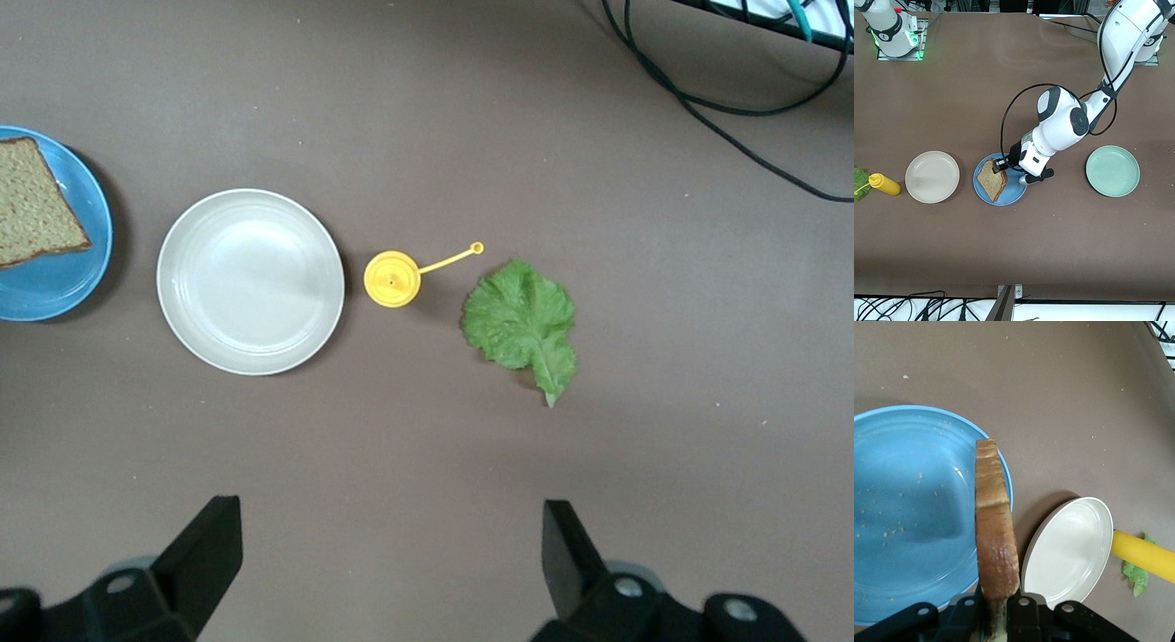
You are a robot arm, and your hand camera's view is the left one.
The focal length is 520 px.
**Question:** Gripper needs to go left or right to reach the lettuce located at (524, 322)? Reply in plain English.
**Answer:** To center on the lettuce located at (524, 322), the arm must translate right.

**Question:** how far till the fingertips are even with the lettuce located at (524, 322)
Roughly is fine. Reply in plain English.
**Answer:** In the pointing direction, the distance still to close between the jaws and the lettuce located at (524, 322) is 42cm.

